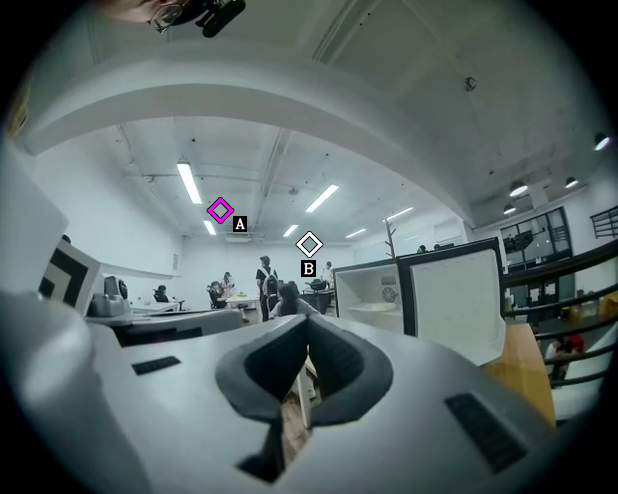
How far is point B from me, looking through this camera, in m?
6.29
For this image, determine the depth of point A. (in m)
3.98
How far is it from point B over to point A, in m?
3.70
